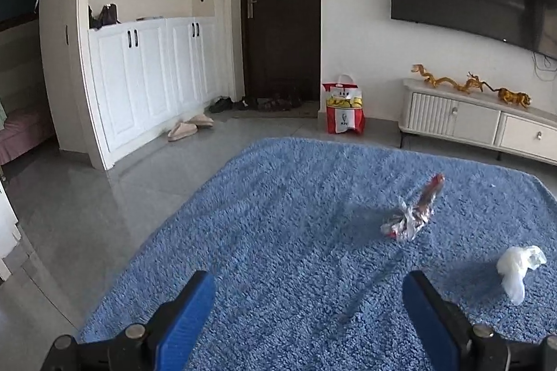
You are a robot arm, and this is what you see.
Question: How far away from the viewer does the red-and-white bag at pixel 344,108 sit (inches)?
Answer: 69

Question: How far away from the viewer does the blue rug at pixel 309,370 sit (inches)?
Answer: 7

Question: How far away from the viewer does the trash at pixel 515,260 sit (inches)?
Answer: 9

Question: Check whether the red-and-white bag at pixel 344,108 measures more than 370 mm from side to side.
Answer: No

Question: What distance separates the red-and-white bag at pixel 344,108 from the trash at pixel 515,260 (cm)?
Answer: 165

